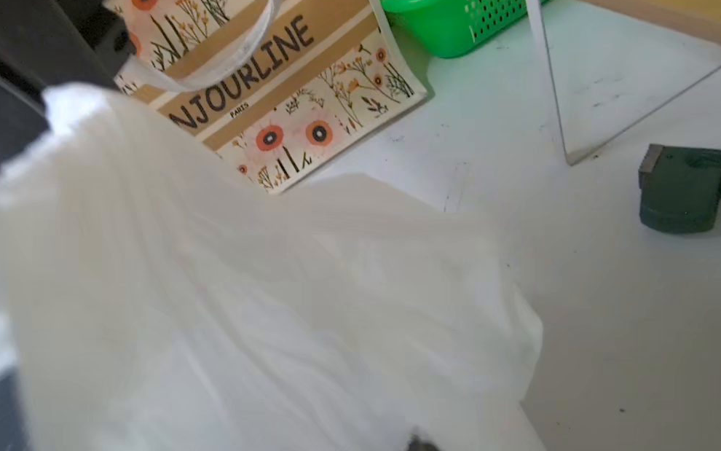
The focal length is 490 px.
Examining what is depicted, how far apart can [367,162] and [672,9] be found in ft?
1.009

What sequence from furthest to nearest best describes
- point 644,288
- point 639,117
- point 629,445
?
point 639,117 → point 644,288 → point 629,445

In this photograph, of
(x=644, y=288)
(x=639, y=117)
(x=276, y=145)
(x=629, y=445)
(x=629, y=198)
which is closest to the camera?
(x=629, y=445)

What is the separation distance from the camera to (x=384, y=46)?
54.0cm

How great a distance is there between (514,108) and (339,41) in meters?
0.181

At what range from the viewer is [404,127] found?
537 millimetres

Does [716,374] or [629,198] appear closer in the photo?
[716,374]

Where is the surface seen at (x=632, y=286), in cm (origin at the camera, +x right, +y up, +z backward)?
(16.4, -3.4, -35.3)

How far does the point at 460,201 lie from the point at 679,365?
182 mm

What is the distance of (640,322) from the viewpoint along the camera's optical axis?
338 mm

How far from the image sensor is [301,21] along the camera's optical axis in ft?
1.591

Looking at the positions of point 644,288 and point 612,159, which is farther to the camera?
point 612,159

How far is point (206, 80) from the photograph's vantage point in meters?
0.443

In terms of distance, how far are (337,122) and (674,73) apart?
0.292 meters

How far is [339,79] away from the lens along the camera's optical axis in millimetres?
532

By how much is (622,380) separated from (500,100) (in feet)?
0.882

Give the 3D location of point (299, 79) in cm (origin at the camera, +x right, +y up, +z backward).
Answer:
(-6.6, 14.6, -50.9)

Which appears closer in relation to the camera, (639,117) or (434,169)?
(639,117)

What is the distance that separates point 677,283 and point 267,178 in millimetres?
369

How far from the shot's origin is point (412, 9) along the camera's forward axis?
1.632ft

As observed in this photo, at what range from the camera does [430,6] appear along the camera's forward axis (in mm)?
503

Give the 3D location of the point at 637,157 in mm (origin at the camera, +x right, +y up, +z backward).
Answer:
(197, 50, -410)

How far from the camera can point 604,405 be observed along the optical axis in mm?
317
